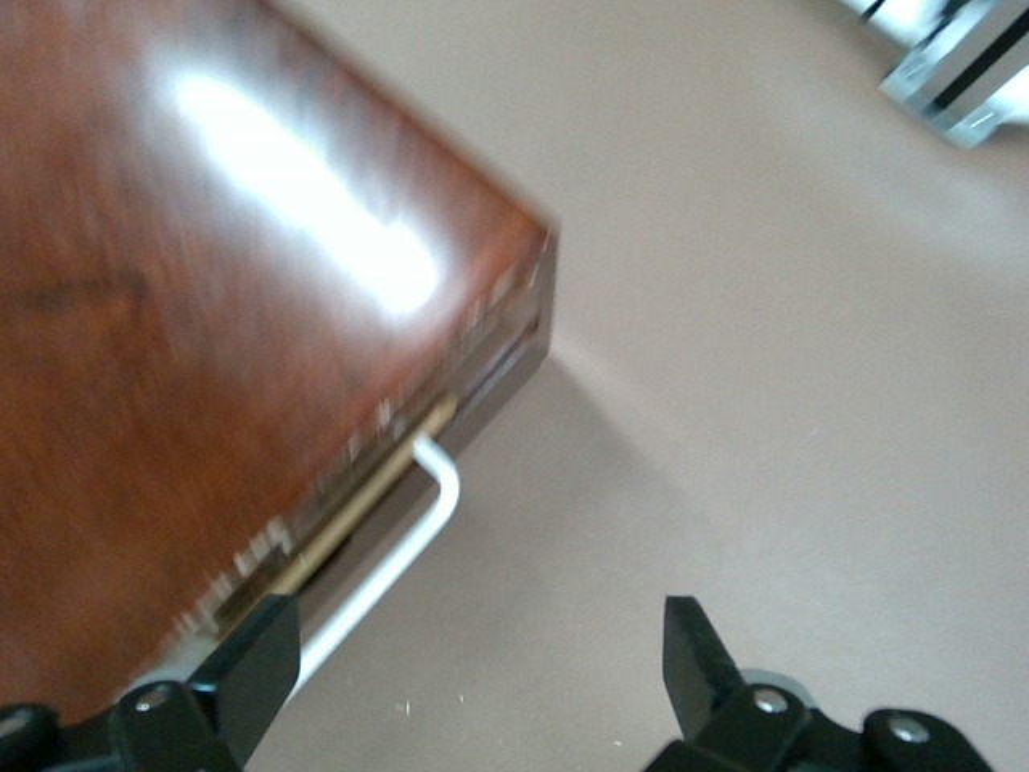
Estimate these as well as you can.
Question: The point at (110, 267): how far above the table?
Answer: Around 21.1 cm.

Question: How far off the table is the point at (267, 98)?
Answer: Around 21.1 cm.

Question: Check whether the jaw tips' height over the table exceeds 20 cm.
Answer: Yes.

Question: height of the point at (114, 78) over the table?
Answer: Around 21.1 cm.

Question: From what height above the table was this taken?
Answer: Around 41.7 cm.

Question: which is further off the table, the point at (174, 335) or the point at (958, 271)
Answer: The point at (174, 335).

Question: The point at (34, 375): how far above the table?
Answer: Around 21.1 cm.

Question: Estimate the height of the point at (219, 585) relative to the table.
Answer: Around 20.8 cm.

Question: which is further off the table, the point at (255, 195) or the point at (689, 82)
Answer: The point at (255, 195).

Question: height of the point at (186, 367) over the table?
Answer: Around 21.1 cm.

